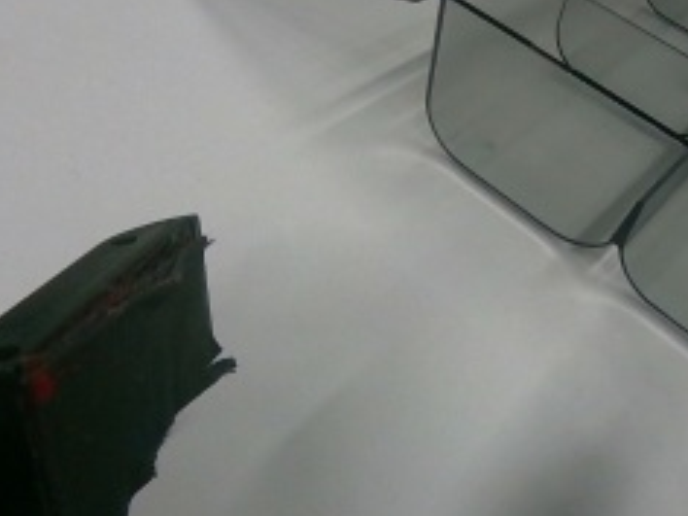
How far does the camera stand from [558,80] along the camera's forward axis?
0.123 m

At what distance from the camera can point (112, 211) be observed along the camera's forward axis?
152 millimetres

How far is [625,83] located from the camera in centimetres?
18.9

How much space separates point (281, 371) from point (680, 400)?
0.277 feet

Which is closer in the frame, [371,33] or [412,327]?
[412,327]

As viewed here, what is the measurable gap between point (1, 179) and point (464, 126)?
0.353 feet

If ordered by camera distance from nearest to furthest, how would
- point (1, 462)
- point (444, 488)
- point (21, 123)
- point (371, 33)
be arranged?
point (1, 462) → point (444, 488) → point (21, 123) → point (371, 33)

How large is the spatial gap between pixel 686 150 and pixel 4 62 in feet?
0.561

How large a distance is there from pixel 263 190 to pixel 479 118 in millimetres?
55

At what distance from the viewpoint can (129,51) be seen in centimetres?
18.6

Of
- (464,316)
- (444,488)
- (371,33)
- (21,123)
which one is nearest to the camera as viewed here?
(444,488)

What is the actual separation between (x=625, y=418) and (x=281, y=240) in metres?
0.085

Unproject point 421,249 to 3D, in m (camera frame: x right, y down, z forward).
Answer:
(0.019, -0.002, 0.149)

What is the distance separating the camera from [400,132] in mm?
172

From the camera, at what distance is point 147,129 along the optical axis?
168 millimetres

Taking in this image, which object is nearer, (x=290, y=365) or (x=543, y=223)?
(x=290, y=365)

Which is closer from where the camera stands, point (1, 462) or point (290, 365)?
point (1, 462)

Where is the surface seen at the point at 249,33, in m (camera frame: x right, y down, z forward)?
(-0.028, -0.068, 0.194)

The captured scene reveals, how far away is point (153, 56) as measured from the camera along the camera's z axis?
0.185 metres

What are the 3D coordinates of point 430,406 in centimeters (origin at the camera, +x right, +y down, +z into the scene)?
(1.7, 3.0, 12.7)

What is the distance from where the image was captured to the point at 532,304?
0.463 ft

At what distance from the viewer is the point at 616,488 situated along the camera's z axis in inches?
4.62

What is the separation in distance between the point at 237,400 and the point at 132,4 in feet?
0.439
